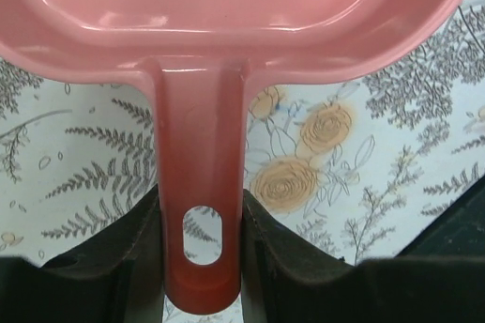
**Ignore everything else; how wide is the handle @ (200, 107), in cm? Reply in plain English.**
A grasp on the handle @ (200, 107) requires a jaw opening of about 2.6 centimetres.

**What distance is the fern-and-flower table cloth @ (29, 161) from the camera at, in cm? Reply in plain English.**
The fern-and-flower table cloth @ (29, 161) lies at roughly 18.3 centimetres from the camera.

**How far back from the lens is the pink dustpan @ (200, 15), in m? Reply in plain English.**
Seen from the camera, the pink dustpan @ (200, 15) lies at a depth of 0.119 metres.

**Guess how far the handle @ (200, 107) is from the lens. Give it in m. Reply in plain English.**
From the lens, the handle @ (200, 107) is about 0.106 metres away.

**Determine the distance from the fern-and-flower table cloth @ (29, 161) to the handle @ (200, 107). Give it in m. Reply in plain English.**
From the fern-and-flower table cloth @ (29, 161) to the handle @ (200, 107) it is 0.117 metres.

